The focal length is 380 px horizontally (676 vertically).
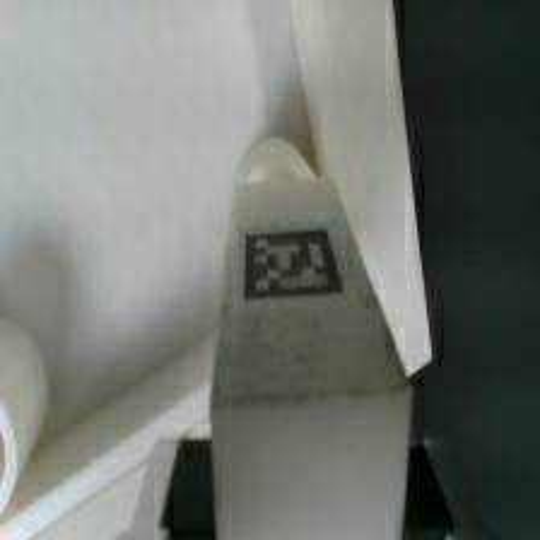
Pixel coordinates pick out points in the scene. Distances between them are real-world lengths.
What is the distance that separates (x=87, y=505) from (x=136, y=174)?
69 mm

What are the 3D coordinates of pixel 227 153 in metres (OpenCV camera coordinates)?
(-0.018, -0.024, 0.146)

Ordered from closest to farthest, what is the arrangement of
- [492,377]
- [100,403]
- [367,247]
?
[367,247] < [100,403] < [492,377]

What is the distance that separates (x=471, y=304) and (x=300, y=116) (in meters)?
0.092

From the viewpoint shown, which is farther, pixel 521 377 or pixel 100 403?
pixel 521 377

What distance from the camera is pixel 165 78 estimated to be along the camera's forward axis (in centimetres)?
13.9

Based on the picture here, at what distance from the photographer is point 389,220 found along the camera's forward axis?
13.0 cm

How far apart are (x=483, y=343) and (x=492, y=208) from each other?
0.036 metres

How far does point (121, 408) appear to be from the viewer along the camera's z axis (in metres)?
0.149

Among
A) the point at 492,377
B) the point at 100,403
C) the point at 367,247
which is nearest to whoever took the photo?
the point at 367,247

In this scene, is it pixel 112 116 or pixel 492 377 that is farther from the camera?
pixel 492 377

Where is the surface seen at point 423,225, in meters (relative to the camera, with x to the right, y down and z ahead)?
(0.063, -0.010, 0.162)

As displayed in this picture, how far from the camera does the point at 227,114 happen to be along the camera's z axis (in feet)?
0.471

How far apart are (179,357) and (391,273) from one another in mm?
85

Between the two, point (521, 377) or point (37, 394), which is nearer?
point (37, 394)

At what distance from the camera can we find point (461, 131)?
15.7 centimetres

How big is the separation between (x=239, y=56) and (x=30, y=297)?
95 millimetres

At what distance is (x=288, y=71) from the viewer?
0.470ft

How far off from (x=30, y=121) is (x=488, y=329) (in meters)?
0.194

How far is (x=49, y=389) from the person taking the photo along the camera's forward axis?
15.3 centimetres

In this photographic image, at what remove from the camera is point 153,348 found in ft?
0.509

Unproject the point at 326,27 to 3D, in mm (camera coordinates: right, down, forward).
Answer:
(16, -41, 118)

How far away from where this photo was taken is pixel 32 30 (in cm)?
13.1
